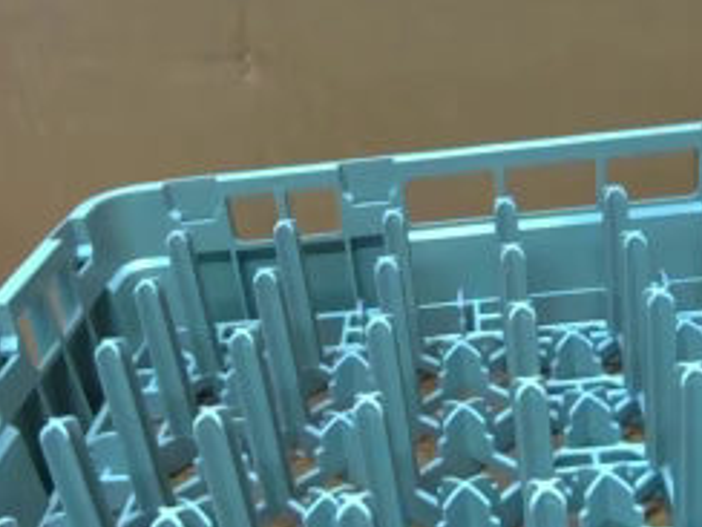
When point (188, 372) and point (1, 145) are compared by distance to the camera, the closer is point (188, 372).
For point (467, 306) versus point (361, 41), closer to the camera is point (467, 306).
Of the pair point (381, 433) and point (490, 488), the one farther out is point (490, 488).
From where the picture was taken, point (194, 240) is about 51 centimetres away.
